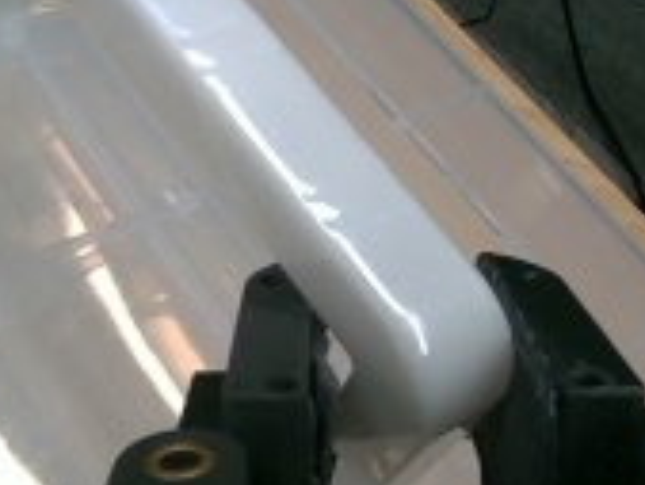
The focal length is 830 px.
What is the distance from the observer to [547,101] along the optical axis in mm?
1428

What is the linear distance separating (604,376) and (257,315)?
0.122ft

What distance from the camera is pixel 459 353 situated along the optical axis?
3.47 inches

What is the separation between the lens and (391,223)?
0.094 m

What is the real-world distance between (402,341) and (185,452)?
27 mm

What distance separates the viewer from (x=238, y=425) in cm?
7.6

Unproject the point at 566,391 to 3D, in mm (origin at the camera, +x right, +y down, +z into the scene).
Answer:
(22, 14, 75)

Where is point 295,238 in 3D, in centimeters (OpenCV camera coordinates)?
(-0.3, 0.0, 9.4)

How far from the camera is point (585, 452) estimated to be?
76 millimetres

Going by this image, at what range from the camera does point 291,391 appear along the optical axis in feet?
0.258

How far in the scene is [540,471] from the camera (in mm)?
79

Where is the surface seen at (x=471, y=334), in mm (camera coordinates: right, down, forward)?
(16, 10, 89)

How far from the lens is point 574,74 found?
147.9 cm

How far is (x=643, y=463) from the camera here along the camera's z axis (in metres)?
0.071
